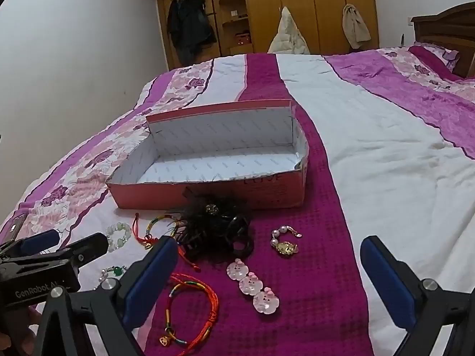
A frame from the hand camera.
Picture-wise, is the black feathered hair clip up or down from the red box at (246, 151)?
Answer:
down
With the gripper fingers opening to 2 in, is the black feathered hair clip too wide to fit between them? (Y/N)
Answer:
Y
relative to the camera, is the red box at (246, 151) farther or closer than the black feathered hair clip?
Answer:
farther
